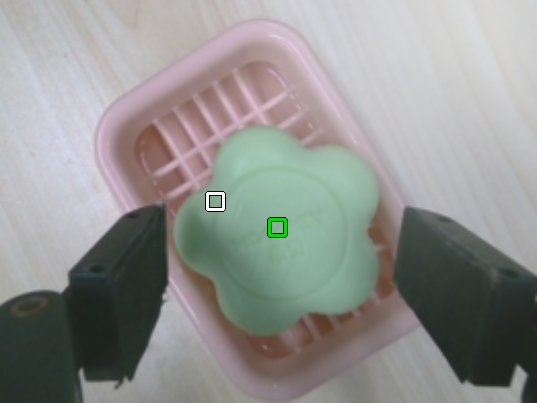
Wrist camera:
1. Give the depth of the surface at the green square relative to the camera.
around 4 in
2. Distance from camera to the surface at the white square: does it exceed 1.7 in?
yes
